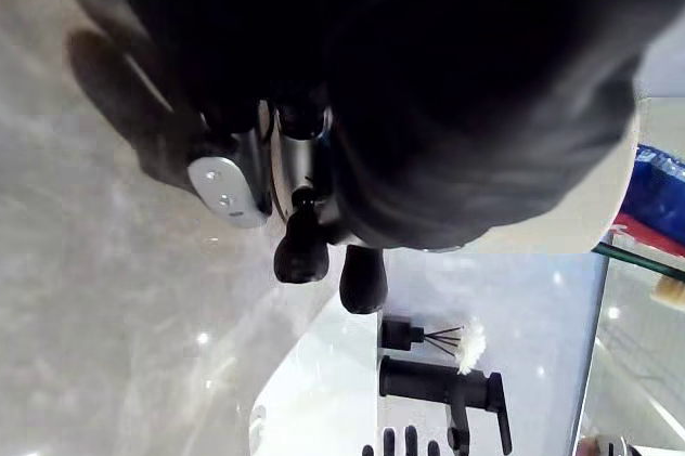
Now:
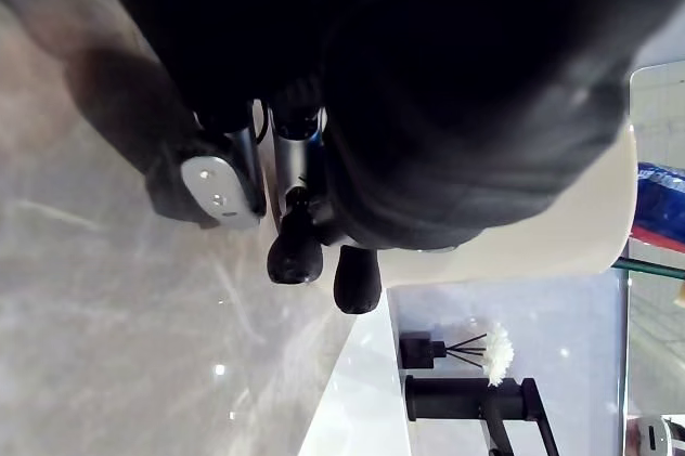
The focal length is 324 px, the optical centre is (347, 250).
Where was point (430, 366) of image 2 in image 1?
[407, 349]
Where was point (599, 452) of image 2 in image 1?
[550, 452]
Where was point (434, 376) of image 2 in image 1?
[409, 359]
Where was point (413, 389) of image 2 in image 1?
[388, 368]
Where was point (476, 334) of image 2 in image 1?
[453, 325]
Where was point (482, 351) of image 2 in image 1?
[457, 341]
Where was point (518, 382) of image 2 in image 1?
[486, 375]
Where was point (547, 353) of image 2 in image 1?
[517, 352]
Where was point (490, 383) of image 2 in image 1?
[459, 372]
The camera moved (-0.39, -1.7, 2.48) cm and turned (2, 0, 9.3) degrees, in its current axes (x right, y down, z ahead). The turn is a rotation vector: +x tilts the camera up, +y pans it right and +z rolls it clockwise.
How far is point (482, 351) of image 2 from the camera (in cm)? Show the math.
Same point in image 1: (457, 341)
Lens distortion: small
With the camera's turn undone = (457, 341) rotated by (-2, 0, -9.3) degrees = (472, 334)
Parallax in y = 334 - 351 = -17 px
Pixels from centre = 334 - 250 = 84 px
Depth = (focal length × move down - pixels from centre × move ahead) / parallax = (324 × (-1.7) - 84 × 2.48) / (-17) = (-550.8 - 208.32) / (-17) = -759.12 / (-17) = 44.7 cm
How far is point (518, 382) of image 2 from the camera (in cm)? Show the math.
Same point in image 1: (486, 375)
Lens distortion: small
With the camera's turn undone = (486, 375) rotated by (-2, 0, -9.3) degrees = (507, 364)
Parallax in y = 364 - 382 = -18 px
Pixels from centre = 364 - 250 = 114 px
Depth = (focal length × move down - pixels from centre × move ahead) / parallax = (324 × (-1.7) - 114 × 2.48) / (-18) = (-550.8 - 282.72) / (-18) = -833.52 / (-18) = 46.3 cm
